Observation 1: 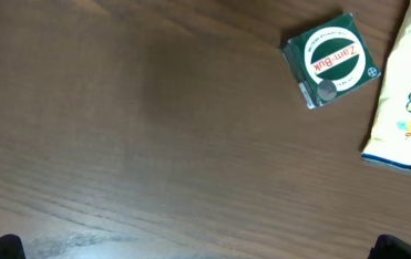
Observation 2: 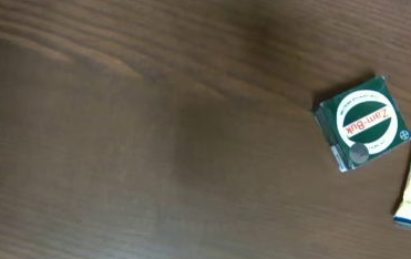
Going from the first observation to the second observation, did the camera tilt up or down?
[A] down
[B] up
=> B
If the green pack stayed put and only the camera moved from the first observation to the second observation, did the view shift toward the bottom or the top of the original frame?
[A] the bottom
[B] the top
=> B
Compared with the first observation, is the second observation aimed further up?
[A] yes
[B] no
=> A
